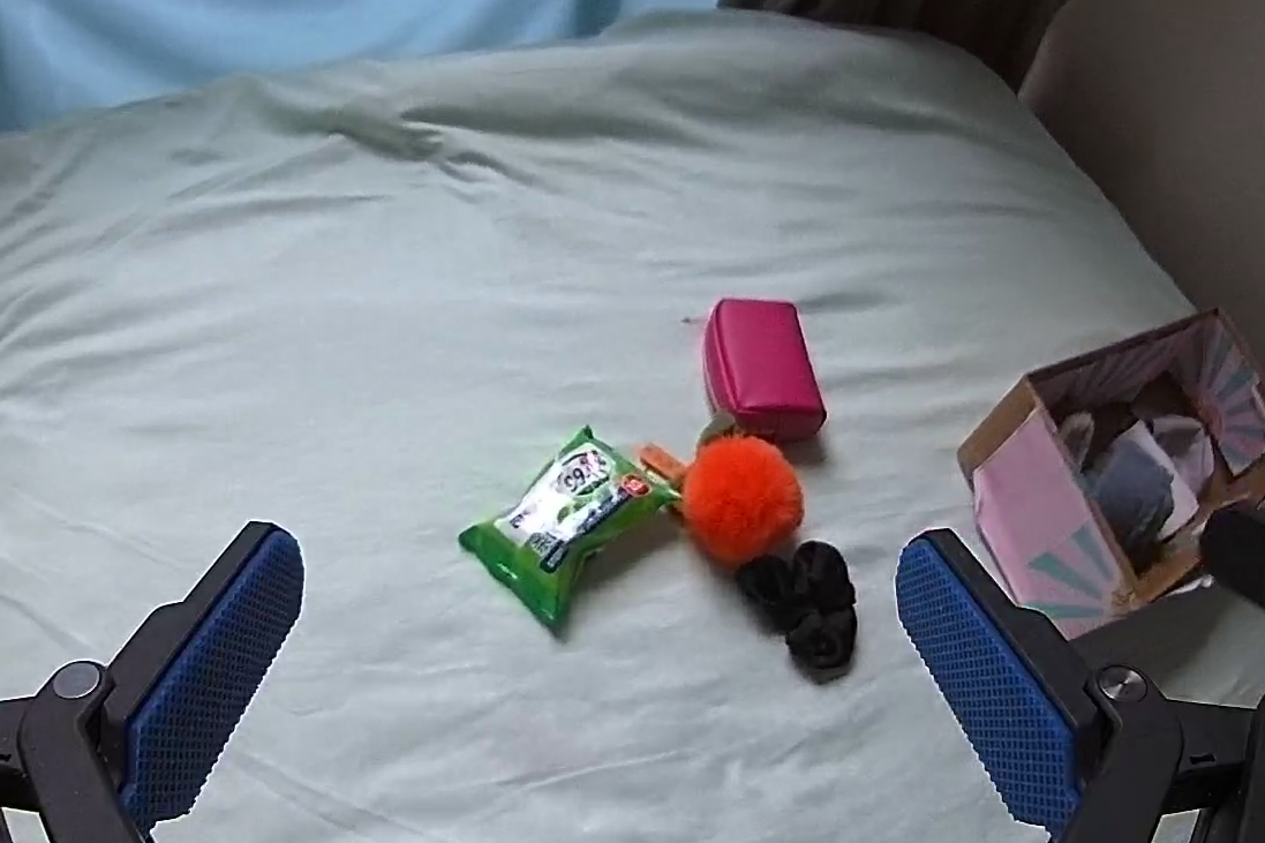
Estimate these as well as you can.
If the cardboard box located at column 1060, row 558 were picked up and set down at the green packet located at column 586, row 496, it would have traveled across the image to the left.
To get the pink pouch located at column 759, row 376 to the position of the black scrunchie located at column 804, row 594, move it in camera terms 15 mm to the right, 123 mm down and 76 mm back.
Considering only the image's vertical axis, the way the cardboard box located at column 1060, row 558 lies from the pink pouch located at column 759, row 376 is down.
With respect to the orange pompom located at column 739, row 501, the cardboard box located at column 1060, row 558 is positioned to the right in the frame.
